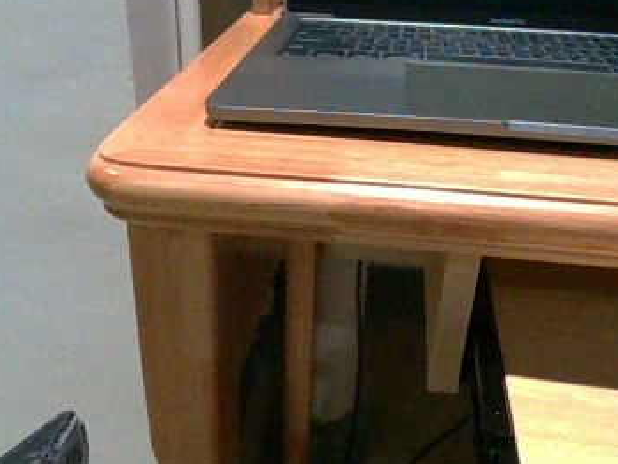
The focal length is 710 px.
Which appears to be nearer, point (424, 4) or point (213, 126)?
point (213, 126)

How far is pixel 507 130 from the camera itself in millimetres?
308

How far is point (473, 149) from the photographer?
1.023ft

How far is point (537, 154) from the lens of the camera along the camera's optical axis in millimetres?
307

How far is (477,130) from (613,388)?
123 mm

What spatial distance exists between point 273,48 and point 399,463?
3.149 feet

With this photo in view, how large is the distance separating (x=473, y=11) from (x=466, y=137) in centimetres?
21.7

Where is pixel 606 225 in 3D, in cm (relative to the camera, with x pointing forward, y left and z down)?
(26.4, -11.0, -0.2)

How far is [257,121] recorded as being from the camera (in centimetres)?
32.2

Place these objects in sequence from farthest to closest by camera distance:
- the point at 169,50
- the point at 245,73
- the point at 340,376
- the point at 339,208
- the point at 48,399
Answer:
the point at 340,376
the point at 48,399
the point at 169,50
the point at 245,73
the point at 339,208

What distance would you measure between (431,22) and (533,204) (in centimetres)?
27.1

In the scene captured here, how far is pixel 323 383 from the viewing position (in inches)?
41.24

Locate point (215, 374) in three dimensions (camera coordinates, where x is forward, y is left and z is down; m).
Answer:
(0.343, 0.046, 0.070)

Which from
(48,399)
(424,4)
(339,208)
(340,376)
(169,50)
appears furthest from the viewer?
(340,376)

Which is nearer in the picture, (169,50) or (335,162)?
(335,162)

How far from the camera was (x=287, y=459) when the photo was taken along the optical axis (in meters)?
1.031

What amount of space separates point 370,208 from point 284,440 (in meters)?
0.842

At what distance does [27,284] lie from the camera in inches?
27.02

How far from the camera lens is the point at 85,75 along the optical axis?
1.929ft

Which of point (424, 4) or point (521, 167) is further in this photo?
point (424, 4)

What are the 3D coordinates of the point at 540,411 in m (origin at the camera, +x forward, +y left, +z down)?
(0.274, -0.092, 0.071)

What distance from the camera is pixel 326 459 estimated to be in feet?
3.697

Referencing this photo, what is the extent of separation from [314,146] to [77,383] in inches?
21.17
